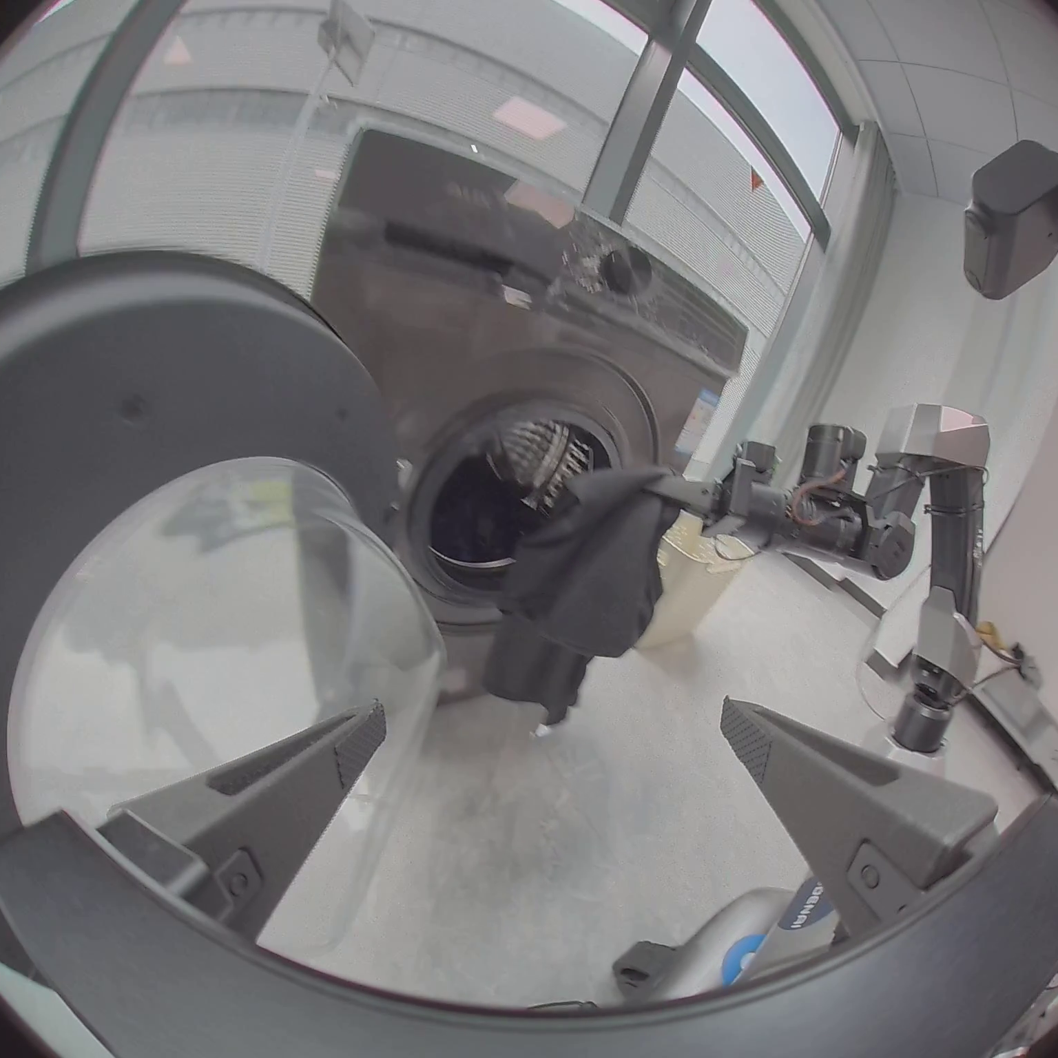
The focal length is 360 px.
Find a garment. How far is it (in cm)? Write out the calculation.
Position in the image: (580, 593)
Opposite edges: (514, 562), (652, 612)
Size in pixels = sqrt((652 - 514)^2 + (612 - 562)^2) = 147 px
True size: about 15.0 cm
Distance = focal length * true size / size in pixels = 360 * 15.0 / 147 = 36.7 cm
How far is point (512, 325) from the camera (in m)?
0.329
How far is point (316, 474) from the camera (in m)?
0.190
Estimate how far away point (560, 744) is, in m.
0.690
